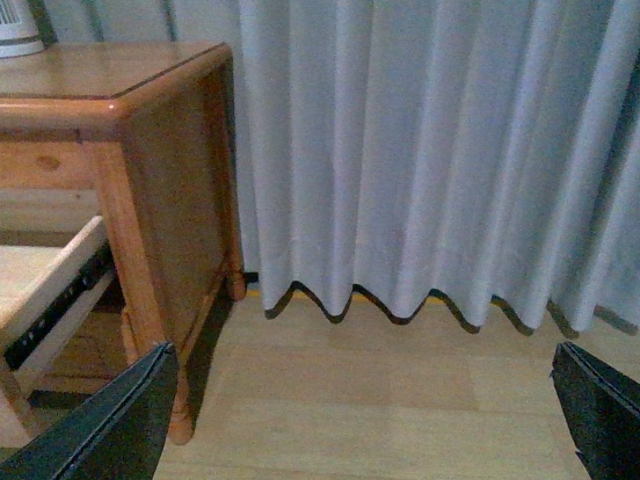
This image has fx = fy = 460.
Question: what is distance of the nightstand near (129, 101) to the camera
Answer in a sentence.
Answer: The nightstand near (129, 101) is at a depth of 43.6 centimetres.

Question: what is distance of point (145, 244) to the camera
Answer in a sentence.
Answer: Point (145, 244) is at a depth of 48.2 centimetres.

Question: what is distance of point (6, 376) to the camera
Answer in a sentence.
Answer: Point (6, 376) is at a depth of 33.4 centimetres.

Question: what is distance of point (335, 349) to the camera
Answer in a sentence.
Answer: Point (335, 349) is at a depth of 85.9 centimetres.

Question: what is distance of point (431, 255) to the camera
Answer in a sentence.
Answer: Point (431, 255) is at a depth of 87.8 centimetres.

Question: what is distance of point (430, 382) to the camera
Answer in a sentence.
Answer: Point (430, 382) is at a depth of 79.0 centimetres.

